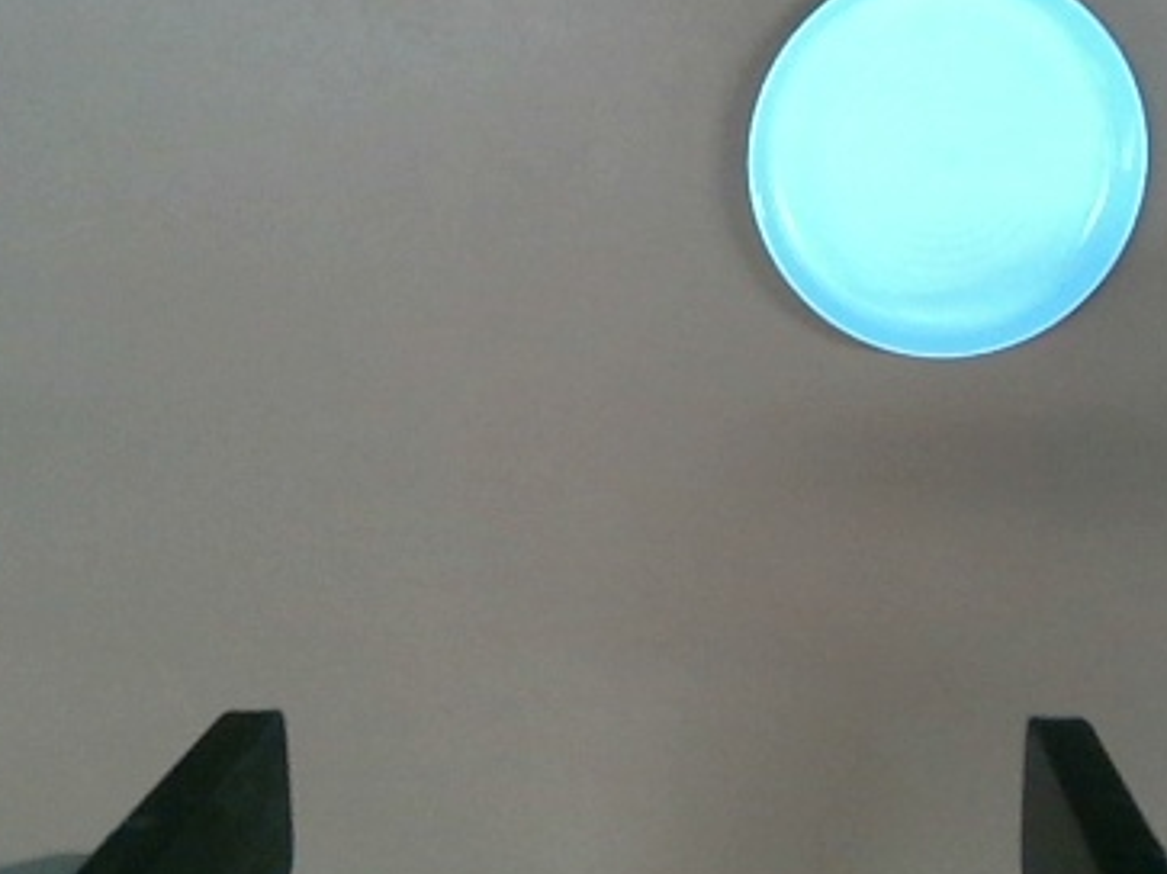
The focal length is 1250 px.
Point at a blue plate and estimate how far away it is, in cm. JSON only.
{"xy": [949, 123], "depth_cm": 59.2}
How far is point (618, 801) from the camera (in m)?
0.654
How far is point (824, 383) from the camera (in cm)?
61.6
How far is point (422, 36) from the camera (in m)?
0.588
